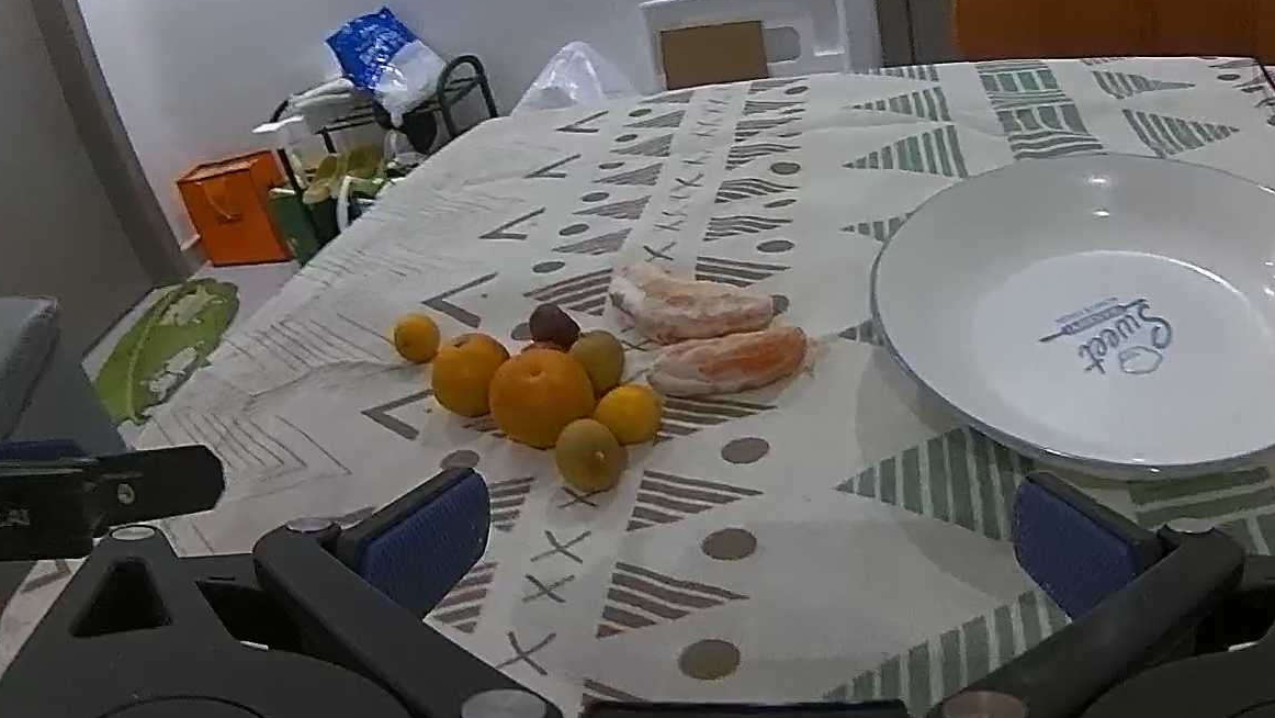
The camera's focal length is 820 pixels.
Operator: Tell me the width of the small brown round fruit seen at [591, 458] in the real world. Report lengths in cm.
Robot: 2.8 centimeters.
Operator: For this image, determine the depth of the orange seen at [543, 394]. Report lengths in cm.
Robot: 32.0 centimeters.
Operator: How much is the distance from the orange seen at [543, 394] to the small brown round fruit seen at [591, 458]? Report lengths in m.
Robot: 0.037 meters.
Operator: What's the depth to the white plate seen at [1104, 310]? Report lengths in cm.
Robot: 33.1 centimeters.
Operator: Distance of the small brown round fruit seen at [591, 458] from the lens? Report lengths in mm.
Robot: 299 millimeters.
